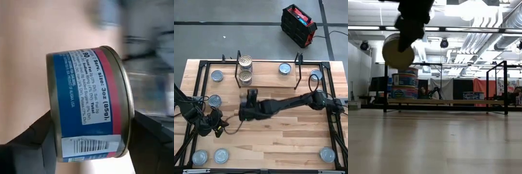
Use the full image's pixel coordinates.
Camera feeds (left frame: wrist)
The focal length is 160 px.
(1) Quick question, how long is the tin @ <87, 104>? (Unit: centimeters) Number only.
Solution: 6.7
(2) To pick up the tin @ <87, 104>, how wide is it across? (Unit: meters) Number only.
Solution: 0.044
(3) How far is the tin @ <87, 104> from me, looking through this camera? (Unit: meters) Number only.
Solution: 0.080
